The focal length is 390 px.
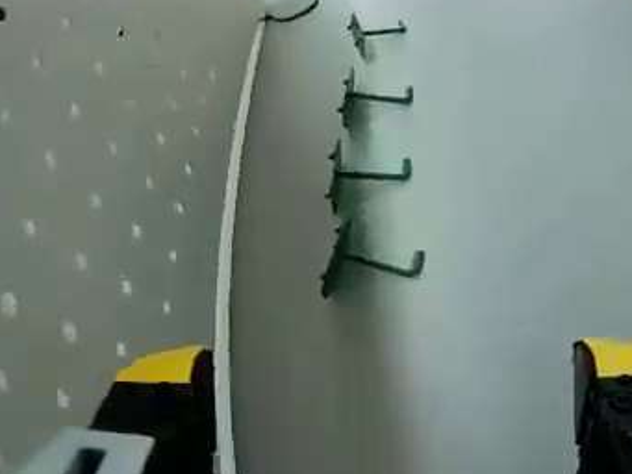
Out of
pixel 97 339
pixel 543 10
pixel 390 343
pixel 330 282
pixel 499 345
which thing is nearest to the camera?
pixel 97 339

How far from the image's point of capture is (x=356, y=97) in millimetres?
248

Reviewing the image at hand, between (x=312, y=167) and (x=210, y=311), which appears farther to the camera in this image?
(x=312, y=167)

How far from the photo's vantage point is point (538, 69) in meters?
0.210

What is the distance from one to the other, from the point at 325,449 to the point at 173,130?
0.176 metres

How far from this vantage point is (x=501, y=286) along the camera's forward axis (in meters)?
0.169

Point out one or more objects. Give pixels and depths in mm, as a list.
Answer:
- white tabletop [532, 141]: 192 mm

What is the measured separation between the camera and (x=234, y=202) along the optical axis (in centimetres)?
24.9

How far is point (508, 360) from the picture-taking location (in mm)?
154

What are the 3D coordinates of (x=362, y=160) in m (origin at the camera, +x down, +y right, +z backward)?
(-0.046, 0.027, -0.229)

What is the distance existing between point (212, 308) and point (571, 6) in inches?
13.32

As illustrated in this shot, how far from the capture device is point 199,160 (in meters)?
0.220

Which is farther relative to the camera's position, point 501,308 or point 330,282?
point 330,282

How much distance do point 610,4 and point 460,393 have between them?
314mm

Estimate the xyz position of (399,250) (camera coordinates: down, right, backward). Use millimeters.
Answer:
(7, 42, -197)

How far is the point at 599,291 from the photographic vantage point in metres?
0.147

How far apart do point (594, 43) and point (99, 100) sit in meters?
0.307

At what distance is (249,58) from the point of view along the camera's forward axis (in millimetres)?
309
